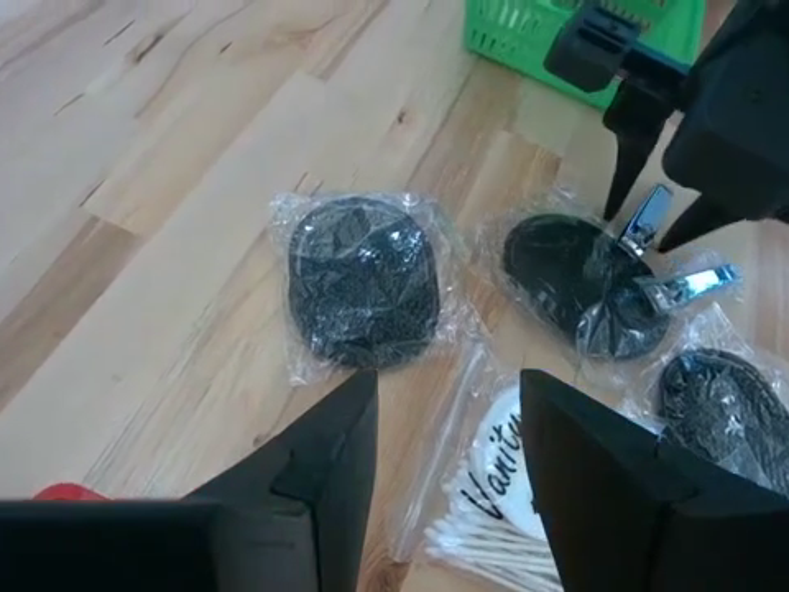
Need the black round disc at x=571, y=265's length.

I make the black round disc at x=571, y=265 about 0.097 m.

